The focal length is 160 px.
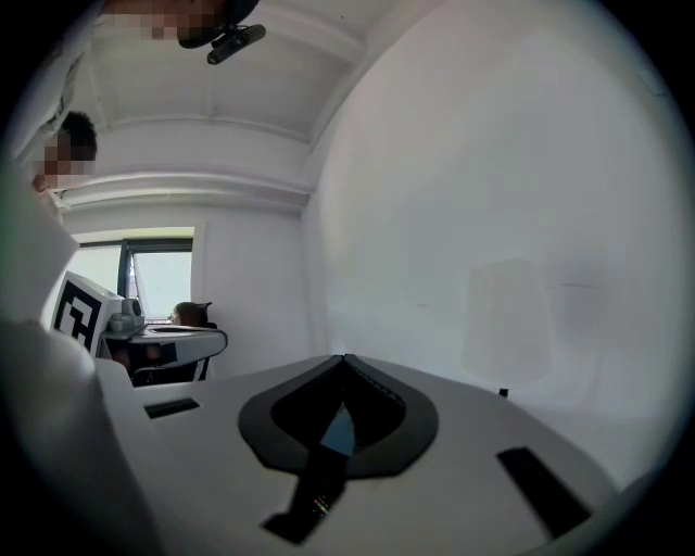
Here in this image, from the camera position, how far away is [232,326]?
120.7 cm

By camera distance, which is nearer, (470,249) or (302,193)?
(470,249)

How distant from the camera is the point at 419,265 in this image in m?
0.55

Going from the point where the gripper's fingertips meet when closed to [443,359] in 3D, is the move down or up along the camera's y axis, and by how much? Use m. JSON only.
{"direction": "down", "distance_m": 0.228}

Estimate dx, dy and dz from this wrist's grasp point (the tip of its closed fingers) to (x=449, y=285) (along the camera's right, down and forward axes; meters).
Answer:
(0.318, -0.026, 0.358)

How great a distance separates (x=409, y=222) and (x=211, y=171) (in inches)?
53.41

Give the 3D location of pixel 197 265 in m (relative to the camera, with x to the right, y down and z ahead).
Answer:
(-1.322, -0.095, 1.123)

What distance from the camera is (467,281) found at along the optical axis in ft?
1.37

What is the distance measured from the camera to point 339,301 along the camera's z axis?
40.17 inches

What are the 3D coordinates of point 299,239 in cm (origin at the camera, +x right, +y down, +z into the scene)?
(-51.6, -38.3, 163.1)

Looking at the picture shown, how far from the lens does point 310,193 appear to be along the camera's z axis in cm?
137.2

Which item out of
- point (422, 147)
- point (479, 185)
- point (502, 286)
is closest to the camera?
point (502, 286)

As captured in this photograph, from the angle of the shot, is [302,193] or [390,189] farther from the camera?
[302,193]

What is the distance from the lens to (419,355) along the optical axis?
0.55 m

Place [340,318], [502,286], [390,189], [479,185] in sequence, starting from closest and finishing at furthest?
[502,286], [479,185], [390,189], [340,318]

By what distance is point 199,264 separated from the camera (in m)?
1.13

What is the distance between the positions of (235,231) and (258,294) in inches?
25.03

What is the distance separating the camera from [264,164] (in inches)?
55.65

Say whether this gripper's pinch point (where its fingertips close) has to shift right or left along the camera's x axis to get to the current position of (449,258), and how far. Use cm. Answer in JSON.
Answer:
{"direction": "right", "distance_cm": 31.7}

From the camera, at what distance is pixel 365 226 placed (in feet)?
2.60

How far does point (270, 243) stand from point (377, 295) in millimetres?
1228

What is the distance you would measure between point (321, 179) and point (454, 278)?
121.7cm

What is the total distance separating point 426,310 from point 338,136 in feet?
4.20

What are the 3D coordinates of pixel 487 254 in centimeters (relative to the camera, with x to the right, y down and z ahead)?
(37.4, -5.9, 36.6)

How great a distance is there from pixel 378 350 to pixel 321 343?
2.194 feet

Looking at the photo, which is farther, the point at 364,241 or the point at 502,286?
the point at 364,241

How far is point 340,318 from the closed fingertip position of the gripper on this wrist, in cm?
93.1
